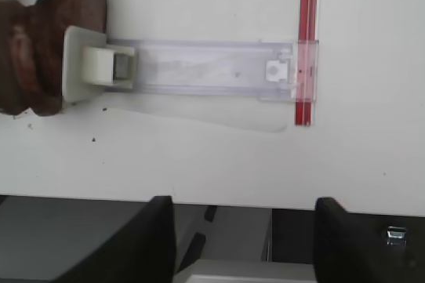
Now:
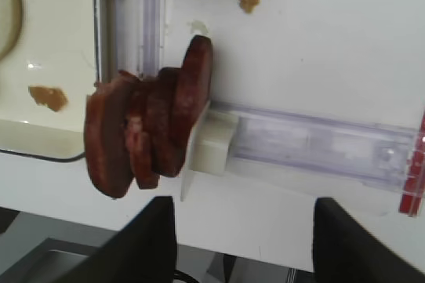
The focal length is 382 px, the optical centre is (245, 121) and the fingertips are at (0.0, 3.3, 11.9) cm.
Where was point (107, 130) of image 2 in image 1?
out of view
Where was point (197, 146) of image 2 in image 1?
[82, 55]
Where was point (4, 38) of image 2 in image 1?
out of view
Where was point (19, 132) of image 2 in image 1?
out of view
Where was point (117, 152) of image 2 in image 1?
[0, 59]
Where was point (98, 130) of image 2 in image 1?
out of view
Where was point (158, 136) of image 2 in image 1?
[41, 41]
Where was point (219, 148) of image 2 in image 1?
[102, 54]
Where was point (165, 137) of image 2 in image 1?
[48, 42]
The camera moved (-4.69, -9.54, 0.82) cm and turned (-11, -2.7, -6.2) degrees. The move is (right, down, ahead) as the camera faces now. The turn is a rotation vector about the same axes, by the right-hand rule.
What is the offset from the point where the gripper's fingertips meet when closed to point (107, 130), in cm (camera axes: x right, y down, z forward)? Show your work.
Same point in image 1: out of view, so can't triangulate
Depth by eye ~ 17.2 cm
Right of the camera = (x - centre x) * depth / focal length = (107 - 245) * 17.2 / 382 = -6.2 cm
Down from the camera = (y - centre y) * depth / focal length = (130 - 121) * 17.2 / 382 = 0.4 cm
From the fingertips = (right, down, depth) - fingertips = (-6.2, 0.4, 17.2) - (0.0, 3.3, 11.9) = (-6.2, -2.9, 5.3) cm
Between the fingers? no
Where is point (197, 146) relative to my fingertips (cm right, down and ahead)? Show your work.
Same point in image 1: (82, 55)
Lens distortion: small
Without the rotation = (82, 55) rotated by (11, 2.7, 6.2) degrees = (107, -39)
Shift in y = -39 - 146 = -185 px
Pixels from centre = -39 - 121 = -160 px
Depth = (focal length * move down - pixels from centre * move ahead) / shift = (382 * (-9.54) - (-160) * 0.82) / (-185) = (-3644.28 - (-131.2)) / (-185) = -3513.08 / (-185) = 19.0 cm
Right of the camera = (x - centre x) * depth / focal length = (197 - 245) * 19.0 / 382 = -2.4 cm
Down from the camera = (y - centre y) * depth / focal length = (146 - 121) * 19.0 / 382 = 1.2 cm
From the fingertips = (right, down, depth) - fingertips = (-2.4, 1.2, 19.0) - (0.0, 3.3, 11.9) = (-2.4, -2.1, 7.1) cm
Between the fingers? no
